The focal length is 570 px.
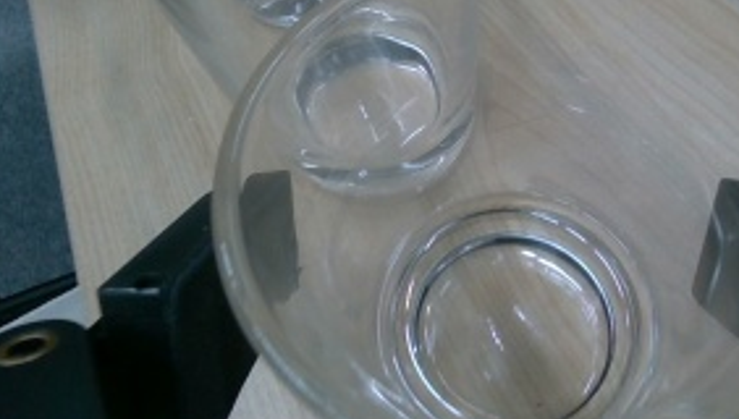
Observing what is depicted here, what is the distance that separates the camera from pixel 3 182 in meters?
1.07

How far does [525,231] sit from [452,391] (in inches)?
1.72

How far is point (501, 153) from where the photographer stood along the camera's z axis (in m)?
0.14

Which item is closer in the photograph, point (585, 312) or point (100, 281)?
point (585, 312)

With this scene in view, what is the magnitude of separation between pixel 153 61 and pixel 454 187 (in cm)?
12.3

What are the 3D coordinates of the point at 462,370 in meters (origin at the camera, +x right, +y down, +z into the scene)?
(0.020, 0.034, 0.120)

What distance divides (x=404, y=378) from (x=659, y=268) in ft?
0.19

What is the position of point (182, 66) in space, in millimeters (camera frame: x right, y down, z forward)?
(-63, -49, 201)

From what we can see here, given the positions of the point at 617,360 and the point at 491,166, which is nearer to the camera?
the point at 617,360

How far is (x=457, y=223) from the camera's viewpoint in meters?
0.14

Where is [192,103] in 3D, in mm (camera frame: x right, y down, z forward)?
(-57, -35, 192)

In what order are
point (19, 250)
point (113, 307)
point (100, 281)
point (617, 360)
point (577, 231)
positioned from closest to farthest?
point (113, 307), point (617, 360), point (577, 231), point (100, 281), point (19, 250)

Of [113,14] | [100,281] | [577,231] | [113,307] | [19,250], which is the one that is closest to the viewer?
[113,307]

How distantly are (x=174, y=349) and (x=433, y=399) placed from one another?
0.06 meters

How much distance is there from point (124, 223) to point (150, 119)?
0.04 metres

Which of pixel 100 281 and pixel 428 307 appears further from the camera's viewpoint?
pixel 100 281

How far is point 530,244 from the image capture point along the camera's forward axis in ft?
0.45

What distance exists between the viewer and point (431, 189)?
0.14 m

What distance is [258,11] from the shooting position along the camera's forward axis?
0.10 metres

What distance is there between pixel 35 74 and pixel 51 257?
0.43 meters

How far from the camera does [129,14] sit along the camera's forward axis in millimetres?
220

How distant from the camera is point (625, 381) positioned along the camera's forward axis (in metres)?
0.11

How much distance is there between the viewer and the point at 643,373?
0.11 m
